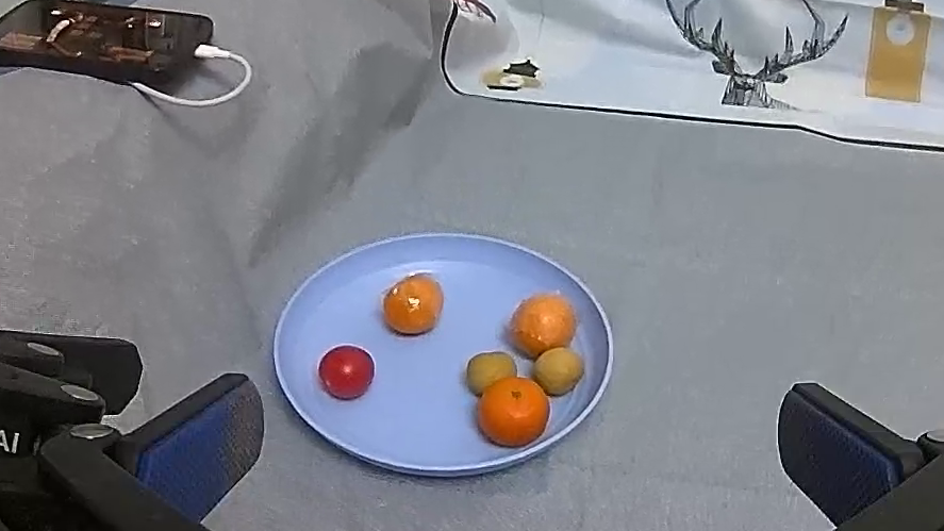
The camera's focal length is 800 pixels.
### If this image were projected onto a thin screen and watched from in front of the screen, would the phone seen at (82, 38) appear to the left or right of the red tomato seen at (348, 369)?
left

### If this photo were mirrored left to right, would the phone seen at (82, 38) end up on the right half?
yes

### From the camera's view, is it untrue that the yellow-green round fruit seen at (561, 365) is not to the left of the red tomato seen at (348, 369)?
no

